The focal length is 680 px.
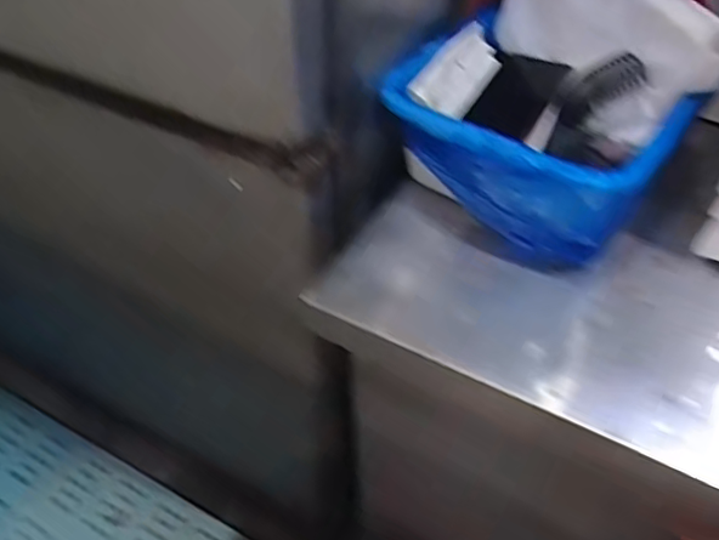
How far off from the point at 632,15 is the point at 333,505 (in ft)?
2.597

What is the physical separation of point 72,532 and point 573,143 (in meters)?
1.112

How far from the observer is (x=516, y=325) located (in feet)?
1.891

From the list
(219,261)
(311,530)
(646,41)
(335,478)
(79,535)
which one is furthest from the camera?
(79,535)

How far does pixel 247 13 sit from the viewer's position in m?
0.536

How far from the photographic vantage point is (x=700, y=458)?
484 mm

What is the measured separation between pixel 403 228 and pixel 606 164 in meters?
0.199

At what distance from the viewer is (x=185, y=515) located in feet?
4.141

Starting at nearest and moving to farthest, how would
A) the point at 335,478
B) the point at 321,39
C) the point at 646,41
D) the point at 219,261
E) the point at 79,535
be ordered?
the point at 321,39 < the point at 646,41 < the point at 219,261 < the point at 335,478 < the point at 79,535

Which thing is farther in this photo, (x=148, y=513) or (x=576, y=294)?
(x=148, y=513)

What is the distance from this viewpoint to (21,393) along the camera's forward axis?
141.4cm

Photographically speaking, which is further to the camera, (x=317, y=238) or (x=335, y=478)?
(x=335, y=478)

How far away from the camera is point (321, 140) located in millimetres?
613

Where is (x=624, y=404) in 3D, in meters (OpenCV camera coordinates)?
(0.205, 0.104, 0.520)

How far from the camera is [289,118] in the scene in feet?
1.902

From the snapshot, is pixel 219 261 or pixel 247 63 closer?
pixel 247 63

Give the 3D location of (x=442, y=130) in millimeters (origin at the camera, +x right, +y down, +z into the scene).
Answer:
(75, -126, 607)

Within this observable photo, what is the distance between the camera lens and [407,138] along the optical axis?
63.8 centimetres

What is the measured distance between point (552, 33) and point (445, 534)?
0.583m

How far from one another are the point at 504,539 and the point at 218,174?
1.615ft

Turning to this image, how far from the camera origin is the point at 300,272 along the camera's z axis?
672mm

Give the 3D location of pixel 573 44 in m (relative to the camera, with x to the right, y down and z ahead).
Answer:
(0.221, -0.233, 0.688)

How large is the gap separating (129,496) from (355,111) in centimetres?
96.5
